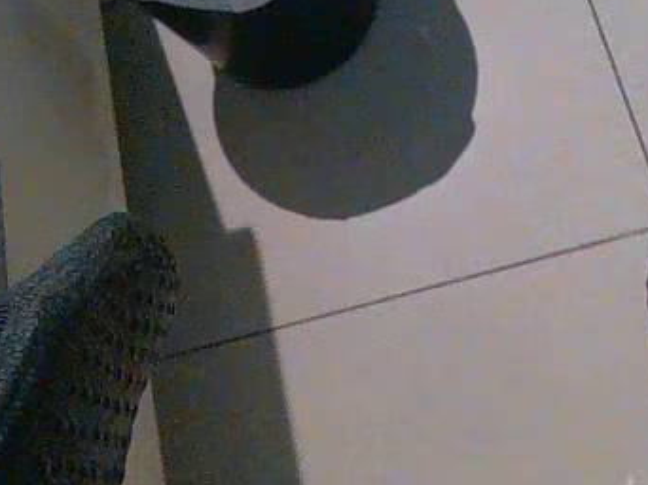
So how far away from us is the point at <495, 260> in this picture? 72.1cm
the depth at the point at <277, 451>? 74.6cm
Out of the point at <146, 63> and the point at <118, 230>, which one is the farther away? The point at <146, 63>
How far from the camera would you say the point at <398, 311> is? 73.9cm
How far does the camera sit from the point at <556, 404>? 67.9cm
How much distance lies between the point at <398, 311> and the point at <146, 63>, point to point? 40.2cm
